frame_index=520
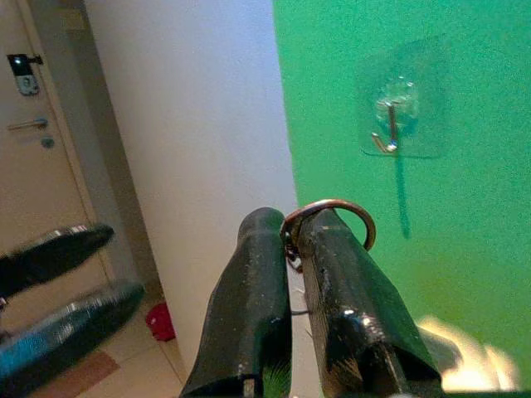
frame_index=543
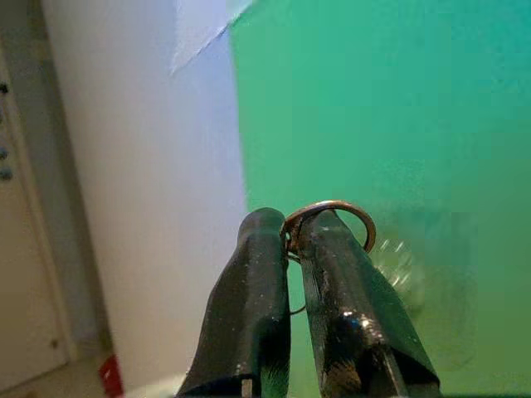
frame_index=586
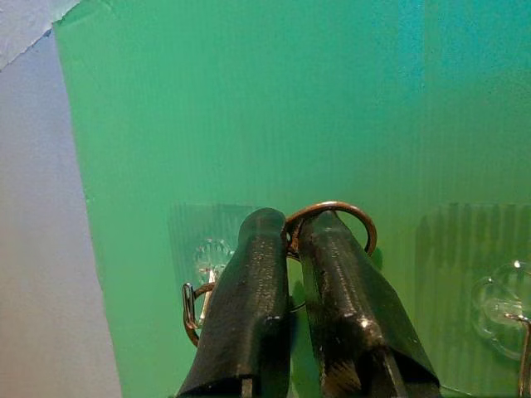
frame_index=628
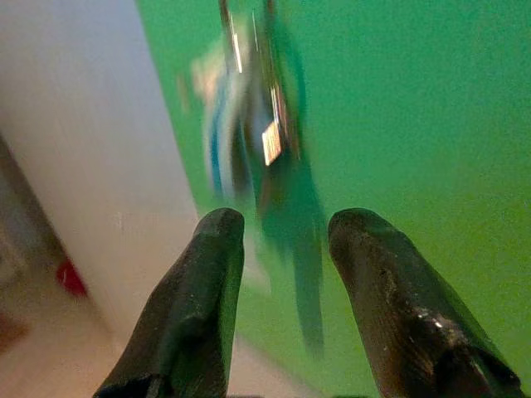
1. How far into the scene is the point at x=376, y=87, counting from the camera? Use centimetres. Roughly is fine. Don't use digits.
ten centimetres
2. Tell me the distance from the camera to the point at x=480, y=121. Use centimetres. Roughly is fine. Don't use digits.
nine centimetres
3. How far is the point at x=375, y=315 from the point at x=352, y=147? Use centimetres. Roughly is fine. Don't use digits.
six centimetres
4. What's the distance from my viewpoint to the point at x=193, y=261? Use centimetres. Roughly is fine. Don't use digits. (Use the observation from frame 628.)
seven centimetres
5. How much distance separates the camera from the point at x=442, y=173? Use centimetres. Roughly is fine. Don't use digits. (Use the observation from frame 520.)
sixteen centimetres
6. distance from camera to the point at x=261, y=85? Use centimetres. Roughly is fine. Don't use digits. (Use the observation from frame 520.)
twenty-eight centimetres
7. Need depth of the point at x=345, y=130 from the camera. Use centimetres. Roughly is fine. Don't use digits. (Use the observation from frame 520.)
twenty-one centimetres
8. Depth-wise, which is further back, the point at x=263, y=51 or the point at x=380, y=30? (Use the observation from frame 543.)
the point at x=263, y=51
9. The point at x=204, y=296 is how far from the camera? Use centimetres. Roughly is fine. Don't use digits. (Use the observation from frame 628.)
six centimetres
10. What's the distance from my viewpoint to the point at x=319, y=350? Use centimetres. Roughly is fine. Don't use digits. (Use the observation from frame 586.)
seven centimetres
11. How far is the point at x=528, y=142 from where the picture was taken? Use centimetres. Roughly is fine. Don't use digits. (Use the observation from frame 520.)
thirteen centimetres
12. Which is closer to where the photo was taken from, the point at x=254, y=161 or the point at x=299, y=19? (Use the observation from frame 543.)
the point at x=299, y=19
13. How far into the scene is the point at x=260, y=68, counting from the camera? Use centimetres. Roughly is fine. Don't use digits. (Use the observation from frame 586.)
eleven centimetres
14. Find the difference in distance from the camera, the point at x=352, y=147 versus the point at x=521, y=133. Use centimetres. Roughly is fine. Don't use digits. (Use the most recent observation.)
three centimetres
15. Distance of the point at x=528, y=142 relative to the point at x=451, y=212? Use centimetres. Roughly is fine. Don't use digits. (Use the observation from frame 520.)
five centimetres
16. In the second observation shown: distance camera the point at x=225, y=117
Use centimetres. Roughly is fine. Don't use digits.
twenty centimetres
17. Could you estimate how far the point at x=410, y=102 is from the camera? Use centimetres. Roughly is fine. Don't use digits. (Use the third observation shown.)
nine centimetres
